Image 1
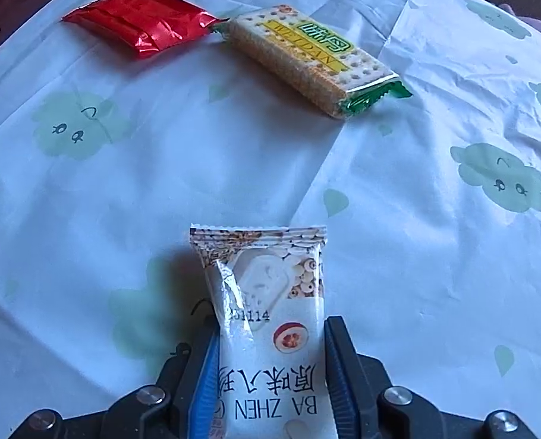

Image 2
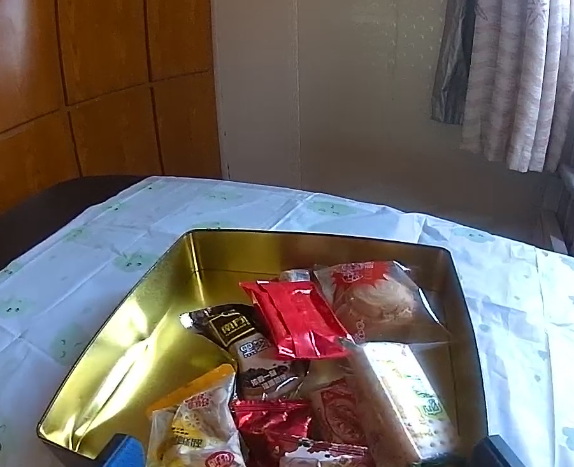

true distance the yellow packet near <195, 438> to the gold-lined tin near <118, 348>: 12.8 cm.
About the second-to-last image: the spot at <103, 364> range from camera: 11.0 cm.
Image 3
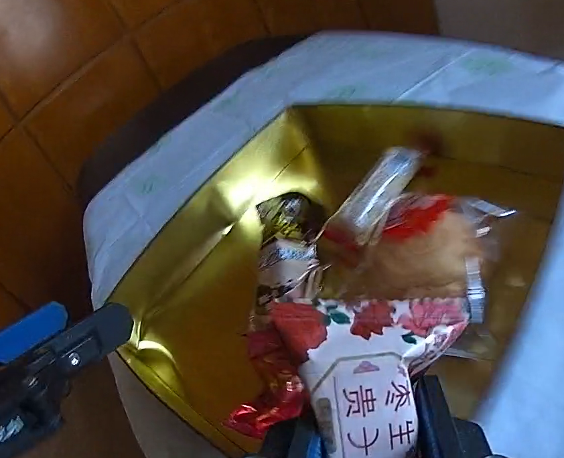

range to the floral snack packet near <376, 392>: 8.9 cm.
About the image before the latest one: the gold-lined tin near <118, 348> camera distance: 29.9 cm.
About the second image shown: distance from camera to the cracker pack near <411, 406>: 20.9 cm.
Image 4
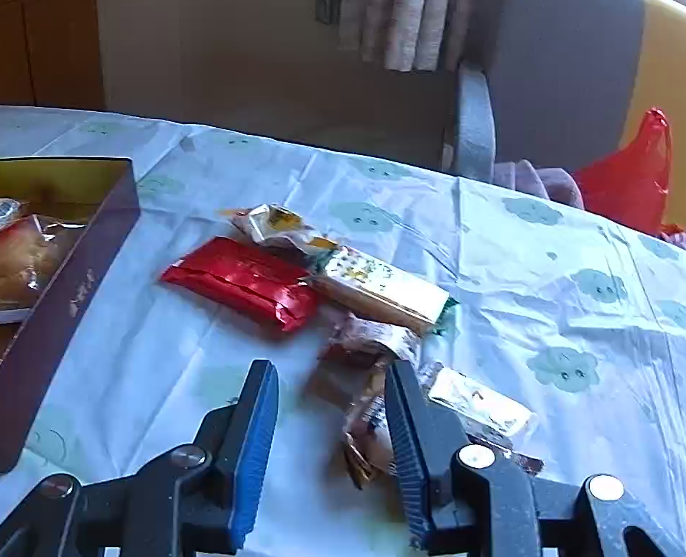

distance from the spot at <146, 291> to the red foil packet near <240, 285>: 7.5 cm.
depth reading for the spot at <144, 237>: 35.4 cm.
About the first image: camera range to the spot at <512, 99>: 20.2 cm.
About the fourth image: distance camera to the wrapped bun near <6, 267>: 24.4 cm.
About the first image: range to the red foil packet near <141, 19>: 19.5 cm.
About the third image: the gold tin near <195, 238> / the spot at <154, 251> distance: 4.2 cm.
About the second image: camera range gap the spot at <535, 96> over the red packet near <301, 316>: 59.6 cm.
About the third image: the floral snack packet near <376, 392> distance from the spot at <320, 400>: 1.3 cm.
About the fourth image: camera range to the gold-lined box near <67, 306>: 25.3 cm.
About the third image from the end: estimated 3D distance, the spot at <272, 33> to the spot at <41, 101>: 94.1 cm.
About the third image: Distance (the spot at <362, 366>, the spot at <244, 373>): 18.9 cm.
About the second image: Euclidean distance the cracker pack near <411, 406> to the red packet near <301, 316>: 10.9 cm.
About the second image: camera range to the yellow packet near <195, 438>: 21.1 cm.
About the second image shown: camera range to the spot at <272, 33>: 150.5 cm.
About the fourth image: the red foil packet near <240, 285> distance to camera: 30.9 cm.
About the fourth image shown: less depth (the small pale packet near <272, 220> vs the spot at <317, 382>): The spot at <317, 382>.
